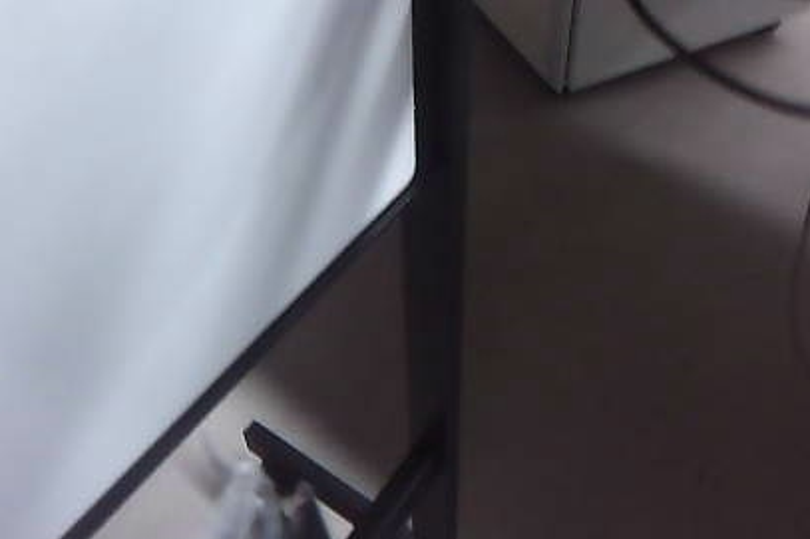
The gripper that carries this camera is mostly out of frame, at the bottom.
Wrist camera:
Is the whiteboard seen at (10, 76) less than 0.4 m away from the gripper tips or not?
Yes
